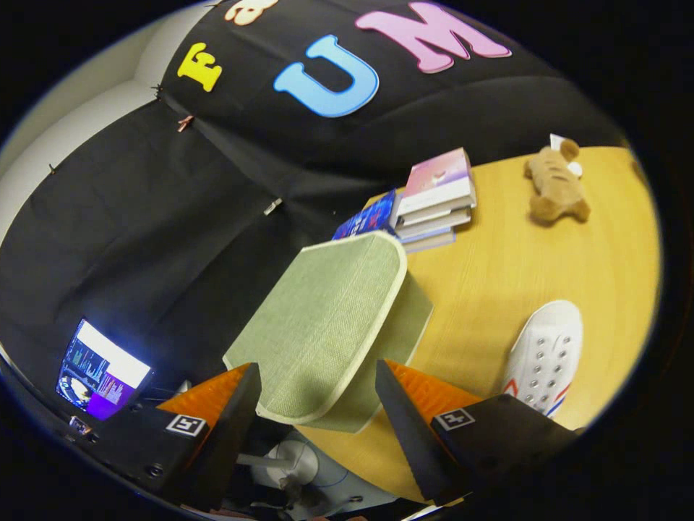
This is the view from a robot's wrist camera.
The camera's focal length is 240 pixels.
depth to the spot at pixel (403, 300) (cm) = 30.1
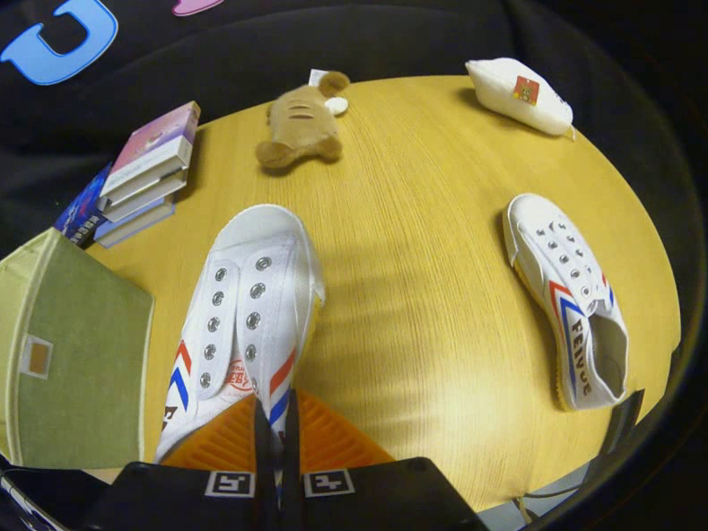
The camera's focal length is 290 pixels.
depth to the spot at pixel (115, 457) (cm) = 16.1
